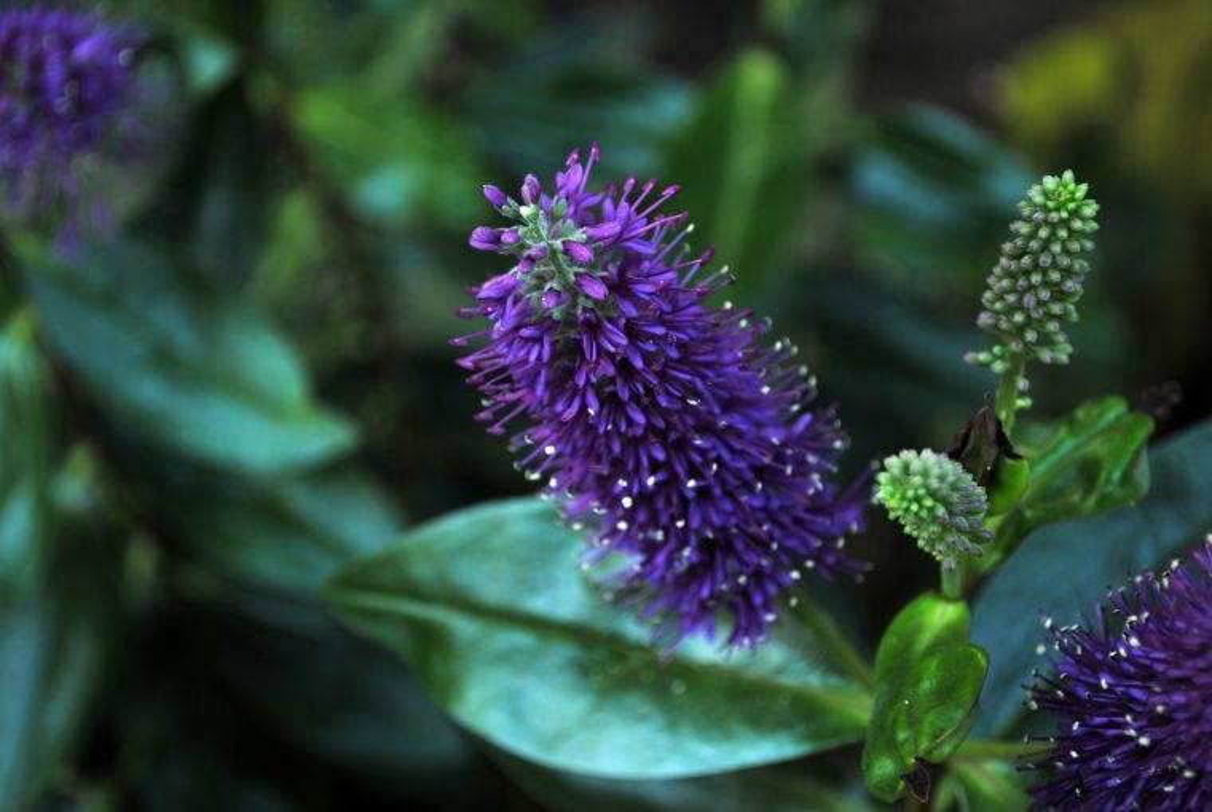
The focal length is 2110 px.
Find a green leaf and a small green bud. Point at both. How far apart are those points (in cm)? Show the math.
Green leaf: pixel (582, 658), depth ≈ 30.7 cm
Small green bud: pixel (935, 503), depth ≈ 24.0 cm
Gap in the image plane ≈ 4.8 cm
Depth gap = 30.7 - 24.0 = 6.7 cm
Distance = √(gap in the image plane² + depth gap²) = √(4.8² + 6.7²) = 8.2 cm
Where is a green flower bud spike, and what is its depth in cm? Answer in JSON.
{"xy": [1035, 284], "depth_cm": 24.0}
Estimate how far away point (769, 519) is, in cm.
27.1
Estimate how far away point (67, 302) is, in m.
0.386
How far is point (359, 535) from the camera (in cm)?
40.9
